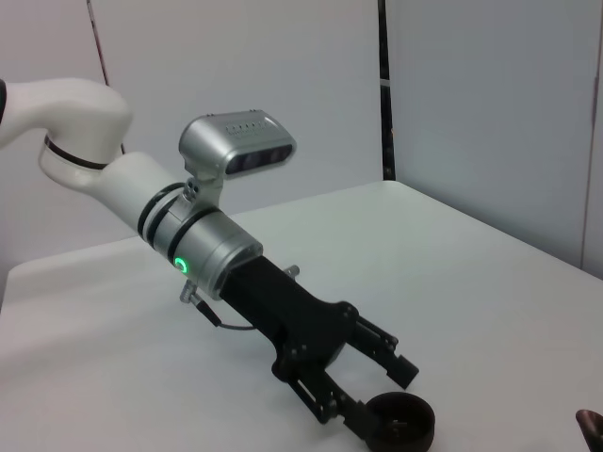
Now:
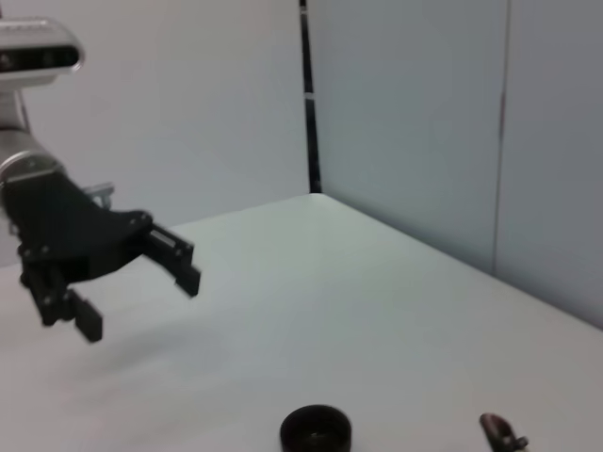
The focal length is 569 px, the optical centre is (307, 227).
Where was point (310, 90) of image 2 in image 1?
[386, 77]
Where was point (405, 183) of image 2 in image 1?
[485, 171]
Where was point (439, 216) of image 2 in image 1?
[522, 205]
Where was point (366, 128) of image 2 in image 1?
[445, 114]
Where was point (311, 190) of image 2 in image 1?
[384, 177]
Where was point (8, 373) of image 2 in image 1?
[98, 349]
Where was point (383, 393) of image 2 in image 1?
[464, 385]
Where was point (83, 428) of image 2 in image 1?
[169, 404]
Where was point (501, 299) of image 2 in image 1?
[590, 294]
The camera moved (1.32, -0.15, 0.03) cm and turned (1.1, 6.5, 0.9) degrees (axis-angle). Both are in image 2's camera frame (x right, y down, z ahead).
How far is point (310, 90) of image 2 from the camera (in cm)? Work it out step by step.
Match in image 1: (386, 77)
Lens distortion: small
With the camera's turn undone = (386, 77) rotated by (-1.1, -6.5, -0.9) degrees = (318, 89)
Shift in x = 318 − 310 = 8 px, too small to triangulate
Depth by eye ≈ 93.2 cm
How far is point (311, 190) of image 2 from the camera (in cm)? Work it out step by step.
Match in image 1: (384, 177)
Lens distortion: small
With the camera's turn undone = (384, 177) rotated by (-1.1, -6.5, -0.9) degrees = (318, 188)
Shift in x = 318 − 311 = 7 px, too small to triangulate
Depth by eye ≈ 100.0 cm
